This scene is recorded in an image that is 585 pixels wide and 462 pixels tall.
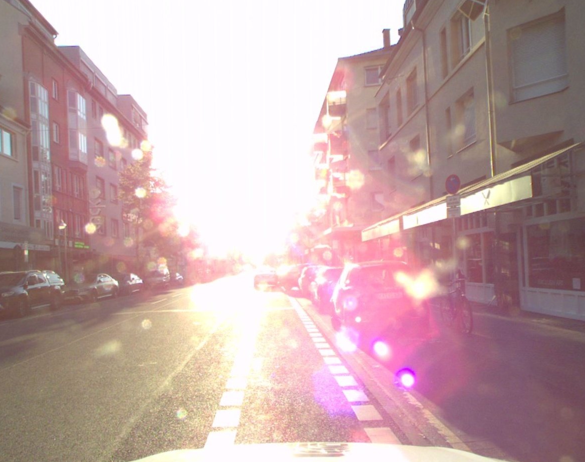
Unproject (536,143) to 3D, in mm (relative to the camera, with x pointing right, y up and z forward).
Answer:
(5663, 1982, 11229)

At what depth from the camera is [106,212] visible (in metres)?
39.1

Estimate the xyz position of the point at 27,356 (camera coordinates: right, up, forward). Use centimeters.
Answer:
(-480, -228, 878)

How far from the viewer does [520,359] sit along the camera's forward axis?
6992 millimetres

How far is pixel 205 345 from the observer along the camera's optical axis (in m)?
9.46

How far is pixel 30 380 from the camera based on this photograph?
6.76 meters

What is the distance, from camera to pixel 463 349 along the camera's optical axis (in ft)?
26.2

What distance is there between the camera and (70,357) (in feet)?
27.6

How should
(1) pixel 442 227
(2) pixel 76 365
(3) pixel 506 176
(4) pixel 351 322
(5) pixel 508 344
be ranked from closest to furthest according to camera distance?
(2) pixel 76 365
(5) pixel 508 344
(4) pixel 351 322
(3) pixel 506 176
(1) pixel 442 227

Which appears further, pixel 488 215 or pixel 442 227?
pixel 442 227

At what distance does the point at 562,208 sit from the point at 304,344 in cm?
765

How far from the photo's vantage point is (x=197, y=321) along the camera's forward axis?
531 inches

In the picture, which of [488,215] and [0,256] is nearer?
[488,215]

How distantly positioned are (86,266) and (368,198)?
21497mm

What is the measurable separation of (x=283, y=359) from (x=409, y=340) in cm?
274

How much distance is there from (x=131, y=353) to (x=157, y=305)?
11.4 meters

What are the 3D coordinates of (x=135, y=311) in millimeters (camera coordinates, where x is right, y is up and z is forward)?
(-5754, -2936, 17806)

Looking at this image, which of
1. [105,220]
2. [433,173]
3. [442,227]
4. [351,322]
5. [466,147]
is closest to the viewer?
[351,322]

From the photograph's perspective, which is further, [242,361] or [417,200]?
[417,200]

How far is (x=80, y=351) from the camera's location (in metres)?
9.12

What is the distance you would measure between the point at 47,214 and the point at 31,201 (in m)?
1.32

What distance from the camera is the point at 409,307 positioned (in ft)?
31.6

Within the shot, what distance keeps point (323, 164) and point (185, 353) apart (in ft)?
135
